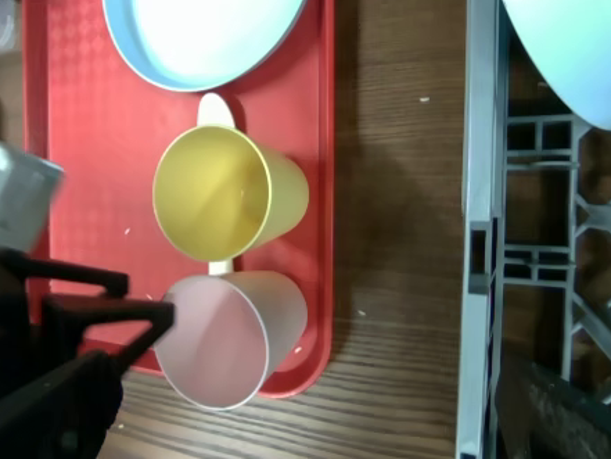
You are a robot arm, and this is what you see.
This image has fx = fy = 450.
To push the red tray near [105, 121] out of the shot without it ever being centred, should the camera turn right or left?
Right.

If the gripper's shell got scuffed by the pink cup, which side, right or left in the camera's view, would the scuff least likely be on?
Right.

